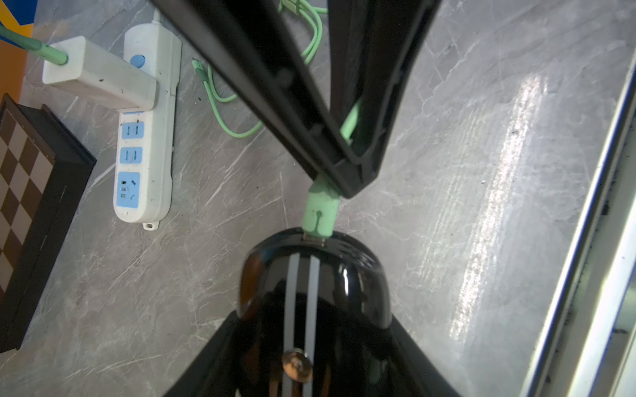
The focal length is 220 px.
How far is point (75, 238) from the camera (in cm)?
30.1
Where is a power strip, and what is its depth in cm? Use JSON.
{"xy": [151, 44], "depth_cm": 22.3}
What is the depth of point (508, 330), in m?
0.145
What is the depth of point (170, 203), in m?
0.243
